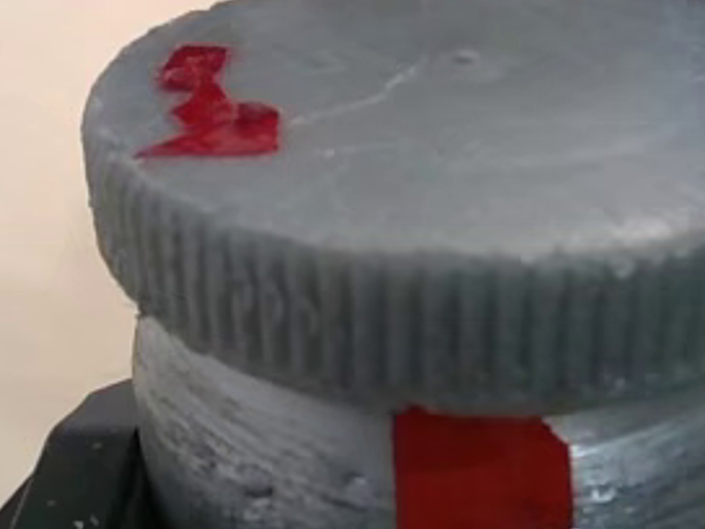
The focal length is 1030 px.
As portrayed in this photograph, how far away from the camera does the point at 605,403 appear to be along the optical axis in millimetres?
55

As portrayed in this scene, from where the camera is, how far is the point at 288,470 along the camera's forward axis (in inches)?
2.35

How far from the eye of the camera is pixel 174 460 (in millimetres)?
67

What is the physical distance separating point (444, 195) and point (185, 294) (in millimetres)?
16

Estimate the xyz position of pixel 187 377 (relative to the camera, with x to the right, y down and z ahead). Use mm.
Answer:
(-10, 7, 64)

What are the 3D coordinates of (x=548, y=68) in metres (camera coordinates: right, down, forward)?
(0.013, -0.013, 0.071)

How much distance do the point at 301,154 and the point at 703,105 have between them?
26 millimetres

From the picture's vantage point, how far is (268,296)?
55 millimetres

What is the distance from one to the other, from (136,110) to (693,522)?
0.043 meters

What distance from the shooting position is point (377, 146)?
6.2 cm

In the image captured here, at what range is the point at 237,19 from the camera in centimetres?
7.9

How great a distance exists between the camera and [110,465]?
72mm

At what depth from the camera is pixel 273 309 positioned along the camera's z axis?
5.5 centimetres

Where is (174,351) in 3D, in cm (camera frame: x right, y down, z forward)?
(-1.1, 0.6, 6.5)

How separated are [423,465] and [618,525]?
12 mm

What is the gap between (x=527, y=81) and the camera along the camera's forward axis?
0.227 feet
